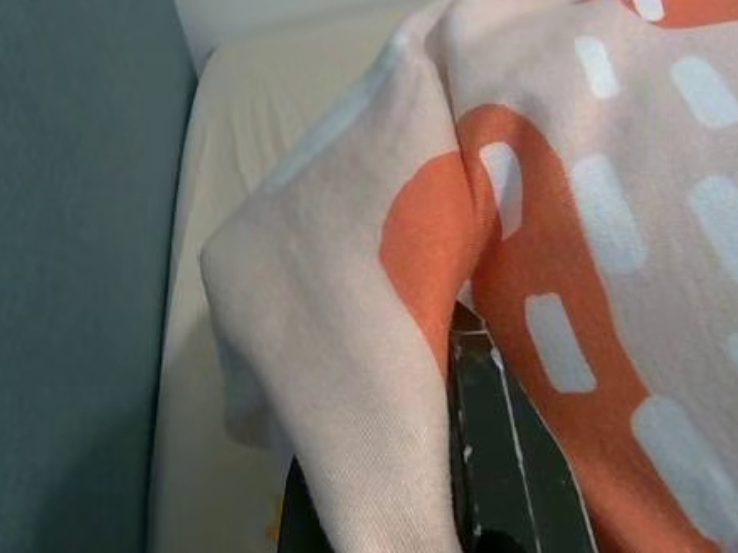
Which is the closer of the two, the point at (673, 417) or the point at (424, 501)? Format: JSON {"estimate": "point at (424, 501)"}
The point at (414, 419) is how far from the camera? Measure in cm. Format: JSON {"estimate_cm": 7.4}
Please report the distance between the lens and the point at (194, 46). Measure in cm. Format: JSON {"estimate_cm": 83.5}
distance camera the point at (284, 523)
Measure in cm. Format: JSON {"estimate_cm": 6.9}
Depth of the point at (496, 362) from the viewer? Measure in cm. Format: JSON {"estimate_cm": 8.3}
Work out how far the point at (340, 9) is from the camera's viewpoint. Measure in cm. Format: JSON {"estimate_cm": 83.8}
